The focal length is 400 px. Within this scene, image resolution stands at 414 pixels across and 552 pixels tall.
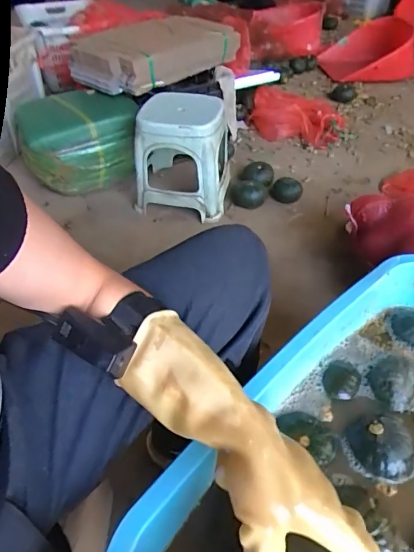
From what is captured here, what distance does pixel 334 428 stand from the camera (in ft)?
1.63

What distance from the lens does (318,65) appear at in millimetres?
2036

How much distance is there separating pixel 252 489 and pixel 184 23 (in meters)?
1.61

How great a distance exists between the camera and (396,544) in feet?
1.33

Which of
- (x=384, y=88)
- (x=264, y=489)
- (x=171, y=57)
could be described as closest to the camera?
(x=264, y=489)

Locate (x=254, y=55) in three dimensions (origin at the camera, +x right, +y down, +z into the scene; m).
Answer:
(0.237, -1.105, 1.993)

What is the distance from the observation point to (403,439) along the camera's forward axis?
469 mm

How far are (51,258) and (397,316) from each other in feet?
1.65

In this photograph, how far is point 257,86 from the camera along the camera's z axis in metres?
1.64

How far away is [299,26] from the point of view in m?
2.03

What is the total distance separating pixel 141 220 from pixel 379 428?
0.94 metres

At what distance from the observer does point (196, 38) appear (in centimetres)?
145.0

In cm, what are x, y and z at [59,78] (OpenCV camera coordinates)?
(-69.8, -93.3, 189.9)

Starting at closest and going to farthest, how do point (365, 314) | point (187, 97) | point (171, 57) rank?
point (365, 314) → point (187, 97) → point (171, 57)

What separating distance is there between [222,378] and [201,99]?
40.74 inches

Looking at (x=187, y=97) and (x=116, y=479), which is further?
(x=187, y=97)

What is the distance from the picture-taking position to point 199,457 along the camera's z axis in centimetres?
40.8

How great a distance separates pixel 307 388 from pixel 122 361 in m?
0.30

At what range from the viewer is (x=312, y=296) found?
3.282 ft

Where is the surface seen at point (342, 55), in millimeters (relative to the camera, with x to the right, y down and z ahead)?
(718, -1169, 2103)

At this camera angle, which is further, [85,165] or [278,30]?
[278,30]

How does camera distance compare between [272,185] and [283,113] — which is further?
[283,113]

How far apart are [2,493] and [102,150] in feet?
3.57
